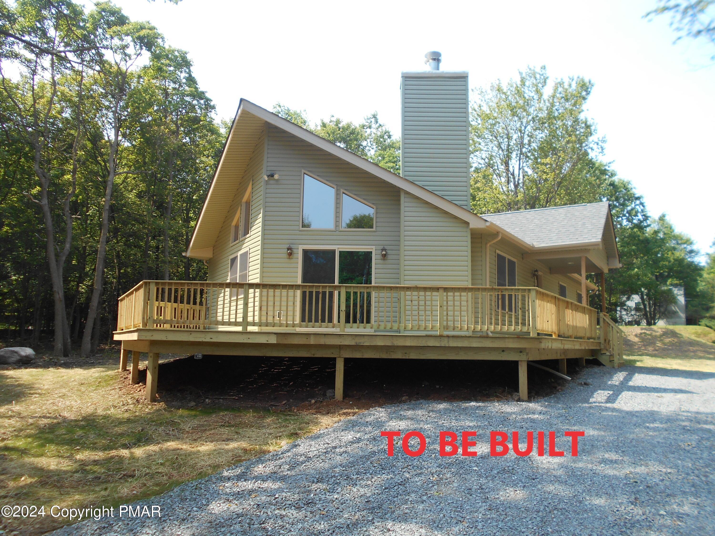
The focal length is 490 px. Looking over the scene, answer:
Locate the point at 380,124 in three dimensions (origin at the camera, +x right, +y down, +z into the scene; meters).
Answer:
(1.90, -11.62, 39.59)

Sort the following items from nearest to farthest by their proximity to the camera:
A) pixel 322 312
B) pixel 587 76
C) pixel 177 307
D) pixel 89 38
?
pixel 177 307 < pixel 322 312 < pixel 89 38 < pixel 587 76

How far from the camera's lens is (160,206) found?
26578mm

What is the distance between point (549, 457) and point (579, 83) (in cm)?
2786

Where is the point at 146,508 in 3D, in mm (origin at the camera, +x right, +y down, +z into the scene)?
(-1952, 2226, 4531)

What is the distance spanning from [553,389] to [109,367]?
42.1 feet

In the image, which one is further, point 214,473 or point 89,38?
point 89,38

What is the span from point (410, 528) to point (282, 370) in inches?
274

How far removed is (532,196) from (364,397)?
2402cm

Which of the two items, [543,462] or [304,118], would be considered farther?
[304,118]

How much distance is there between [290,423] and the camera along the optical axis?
7.31 meters

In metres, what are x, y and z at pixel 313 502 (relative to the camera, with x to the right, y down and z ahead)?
(-0.40, 2.14, 4.46)

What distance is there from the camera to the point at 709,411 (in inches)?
306

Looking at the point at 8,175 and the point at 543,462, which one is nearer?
the point at 543,462

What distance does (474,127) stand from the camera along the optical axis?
3030 centimetres

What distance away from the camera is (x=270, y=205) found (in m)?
11.1

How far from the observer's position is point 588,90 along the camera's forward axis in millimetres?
28203

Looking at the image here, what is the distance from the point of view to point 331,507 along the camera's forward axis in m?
4.36

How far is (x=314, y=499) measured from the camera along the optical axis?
4.53 metres

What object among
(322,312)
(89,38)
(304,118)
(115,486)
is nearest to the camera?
(115,486)

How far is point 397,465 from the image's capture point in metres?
5.25

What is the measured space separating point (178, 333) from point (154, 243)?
61.3ft

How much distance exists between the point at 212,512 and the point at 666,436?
5589 mm
